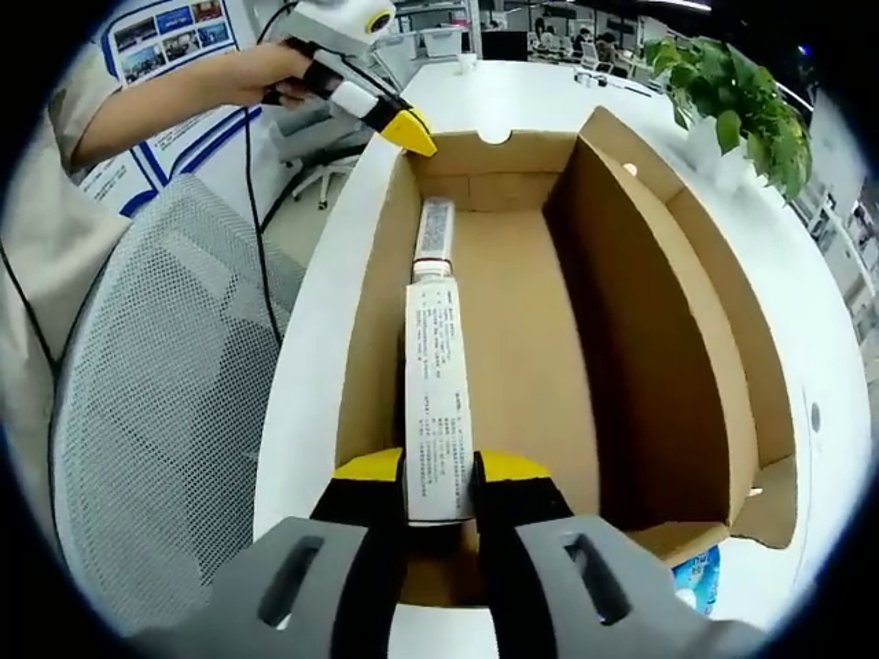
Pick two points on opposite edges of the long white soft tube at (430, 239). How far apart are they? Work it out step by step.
Real size ≈ 2.8 cm
Edge pixels: (417, 239), (452, 241)
Apparent size = √((452 - 417)² + (241 - 239)²) = 35 px
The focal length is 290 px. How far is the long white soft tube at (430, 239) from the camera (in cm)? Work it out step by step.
Distance = focal length · real size / apparent size = 290 · 2.8 / 35 = 23.2 cm
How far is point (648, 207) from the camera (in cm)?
16.1
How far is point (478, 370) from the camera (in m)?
0.19
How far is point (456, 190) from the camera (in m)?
0.25
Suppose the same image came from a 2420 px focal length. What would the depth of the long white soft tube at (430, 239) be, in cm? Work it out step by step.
Distance = focal length · real size / apparent size = 2420 · 2.8 / 35 = 193.6 cm
